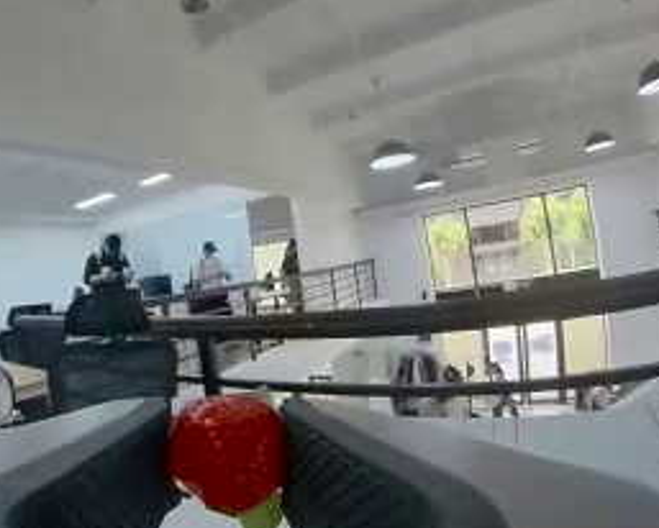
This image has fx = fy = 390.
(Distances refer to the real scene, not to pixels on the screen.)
Determine the distance from the spot at pixel 88,80 to the spot at pixel 78,88. roughly 0.13 m
Distance between the spot at pixel 306,160 and the spot at pixel 514,211 please roughly 3.57 m
Judging by depth only, is the spot at pixel 78,88 nearer to the viewer than the spot at pixel 306,160? Yes or no? yes
How far is the spot at pixel 57,378 from where the picture was taken? roughly 1.16 m
What's the depth to the spot at pixel 88,80? roughly 2.39 m
Where along the depth axis is the spot at pixel 432,231, counting from the camera? roughly 6.87 m
